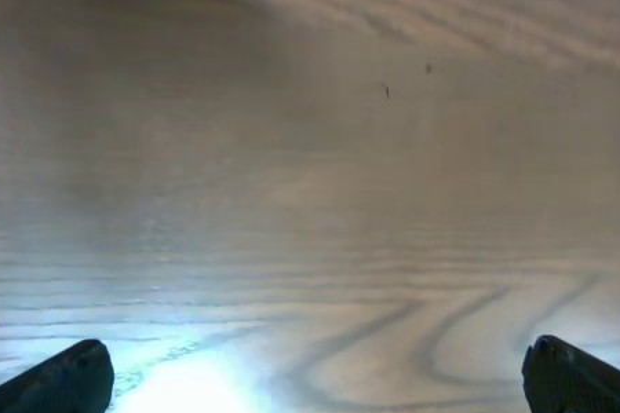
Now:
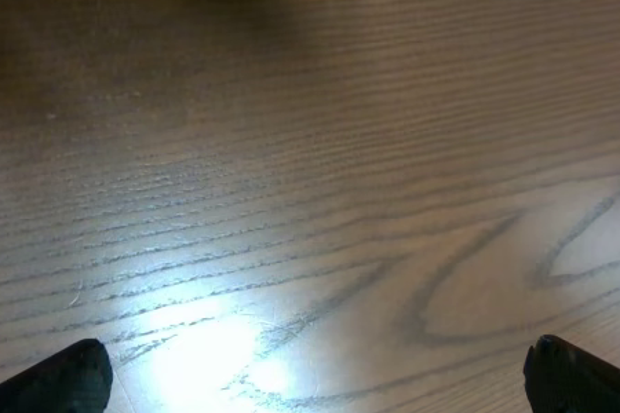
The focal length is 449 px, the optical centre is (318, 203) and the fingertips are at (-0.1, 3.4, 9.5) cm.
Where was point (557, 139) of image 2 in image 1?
[535, 239]
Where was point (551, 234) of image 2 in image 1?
[529, 311]
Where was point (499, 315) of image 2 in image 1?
[488, 368]
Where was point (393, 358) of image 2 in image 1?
[407, 384]
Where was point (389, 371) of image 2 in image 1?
[404, 394]
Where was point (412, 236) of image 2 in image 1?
[432, 288]
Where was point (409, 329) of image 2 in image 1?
[422, 362]
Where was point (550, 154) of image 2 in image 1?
[530, 249]
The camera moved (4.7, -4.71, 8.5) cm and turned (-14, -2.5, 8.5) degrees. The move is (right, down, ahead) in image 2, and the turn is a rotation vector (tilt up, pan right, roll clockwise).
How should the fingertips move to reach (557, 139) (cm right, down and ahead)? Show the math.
Same point in image 1: (535, 239)
Lens distortion: small
Corrected for the turn = (535, 239) rotated by (14, 2.5, -8.5) degrees = (559, 93)
Parallax in y = 93 - 139 = -46 px
Pixels from centre = 93 - 203 = -110 px
Depth = (focal length * move down - pixels from centre * move ahead) / parallax = (449 * (-4.71) - (-110) * 8.5) / (-46) = (-2114.79 - (-935)) / (-46) = -1179.79 / (-46) = 25.6 cm
Right of the camera = (x - centre x) * depth / focal length = (557 - 318) * 25.6 / 449 = 13.6 cm
Down from the camera = (y - centre y) * depth / focal length = (139 - 203) * 25.6 / 449 = -3.6 cm
Offset = (right, down, depth) - fingertips = (13.6, -3.6, 25.6) - (-0.1, 3.4, 9.5) = (13.7, -7.0, 16.1) cm
Between the fingers? no
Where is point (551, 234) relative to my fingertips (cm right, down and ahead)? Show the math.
Same point in image 1: (529, 311)
Lens distortion: small
Corrected for the turn = (529, 311) rotated by (14, 2.5, -8.5) degrees = (555, 167)
Parallax in y = 167 - 234 = -67 px
Pixels from centre = 167 - 203 = -36 px
Depth = (focal length * move down - pixels from centre * move ahead) / parallax = (449 * (-4.71) - (-36) * 8.5) / (-67) = (-2114.79 - (-306)) / (-67) = -1808.79 / (-67) = 27.0 cm
Right of the camera = (x - centre x) * depth / focal length = (551 - 318) * 27.0 / 449 = 14.0 cm
Down from the camera = (y - centre y) * depth / focal length = (234 - 203) * 27.0 / 449 = 1.9 cm
Offset = (right, down, depth) - fingertips = (14.0, 1.9, 27.0) - (-0.1, 3.4, 9.5) = (14.1, -1.5, 17.5) cm
Between the fingers? no
